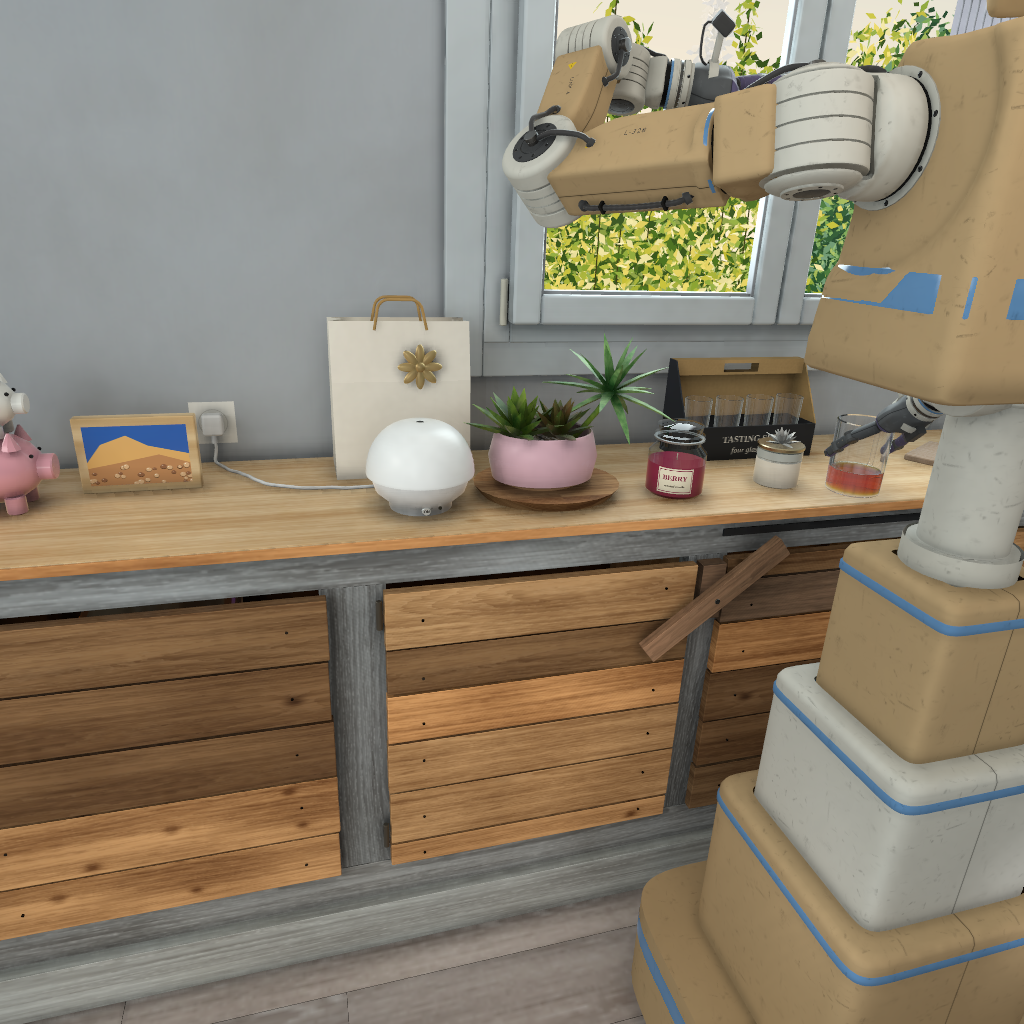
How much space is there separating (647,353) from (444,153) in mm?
550

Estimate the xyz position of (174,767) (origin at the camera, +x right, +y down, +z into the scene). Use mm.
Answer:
(-513, 388, 1123)

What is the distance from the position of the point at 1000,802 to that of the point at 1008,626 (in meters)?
0.22

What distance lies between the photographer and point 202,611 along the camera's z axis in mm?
1048

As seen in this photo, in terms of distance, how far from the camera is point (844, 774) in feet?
2.98

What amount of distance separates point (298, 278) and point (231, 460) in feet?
1.18

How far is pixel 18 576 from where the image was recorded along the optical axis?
0.95m

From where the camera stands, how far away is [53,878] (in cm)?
113.7

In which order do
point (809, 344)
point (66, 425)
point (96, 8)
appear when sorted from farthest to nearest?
point (66, 425) > point (96, 8) > point (809, 344)

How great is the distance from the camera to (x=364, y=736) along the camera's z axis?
1225mm

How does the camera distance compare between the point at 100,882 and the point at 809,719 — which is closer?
the point at 809,719

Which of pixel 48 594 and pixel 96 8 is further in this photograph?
pixel 96 8

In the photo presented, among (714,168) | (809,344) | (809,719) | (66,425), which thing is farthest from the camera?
(66,425)

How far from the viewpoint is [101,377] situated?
128.1cm

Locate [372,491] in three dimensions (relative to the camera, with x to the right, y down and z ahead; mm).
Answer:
(-237, -35, 1255)

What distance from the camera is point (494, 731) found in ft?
4.15

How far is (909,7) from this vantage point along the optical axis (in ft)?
44.23

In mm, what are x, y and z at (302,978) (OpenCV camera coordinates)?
(-373, 830, 1314)

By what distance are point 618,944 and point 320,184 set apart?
1484mm

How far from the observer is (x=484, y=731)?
1263 mm

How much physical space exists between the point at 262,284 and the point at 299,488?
1.219 feet

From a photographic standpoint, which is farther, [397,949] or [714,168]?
[397,949]

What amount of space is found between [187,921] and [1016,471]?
1407 millimetres
